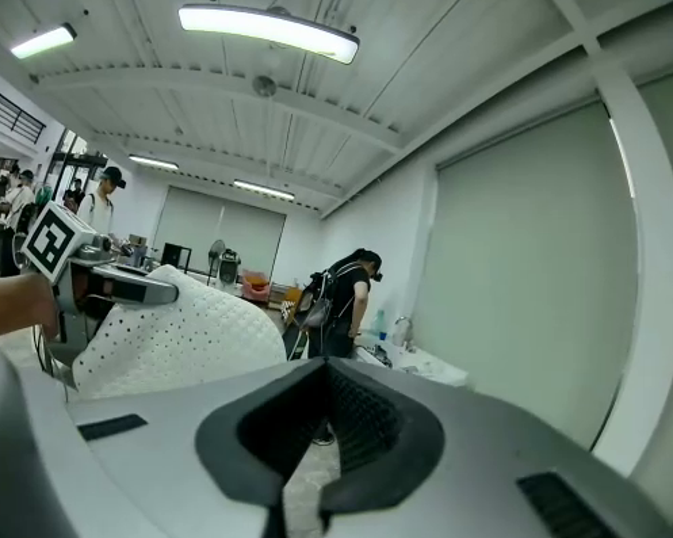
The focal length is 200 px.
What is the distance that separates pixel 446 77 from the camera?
3.718 feet

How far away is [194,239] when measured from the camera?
4.36 metres

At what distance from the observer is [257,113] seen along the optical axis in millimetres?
1995

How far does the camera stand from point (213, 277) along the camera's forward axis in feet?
15.05

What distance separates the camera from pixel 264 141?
2.62 meters

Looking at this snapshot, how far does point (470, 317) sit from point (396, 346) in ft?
2.07

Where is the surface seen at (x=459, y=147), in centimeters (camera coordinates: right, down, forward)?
(115.5, -111.4, 155.4)

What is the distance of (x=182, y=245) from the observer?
4292mm

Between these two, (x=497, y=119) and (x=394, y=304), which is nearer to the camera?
(x=497, y=119)

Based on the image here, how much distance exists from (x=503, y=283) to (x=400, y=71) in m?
1.79

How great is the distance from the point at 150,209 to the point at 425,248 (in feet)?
19.88

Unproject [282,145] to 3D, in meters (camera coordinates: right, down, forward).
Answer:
(-0.808, -1.842, 2.695)

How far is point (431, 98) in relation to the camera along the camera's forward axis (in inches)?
54.56

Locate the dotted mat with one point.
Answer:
[172, 335]

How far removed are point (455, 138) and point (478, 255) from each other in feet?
3.54

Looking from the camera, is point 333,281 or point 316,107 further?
point 316,107

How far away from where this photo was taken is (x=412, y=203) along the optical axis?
6.606ft
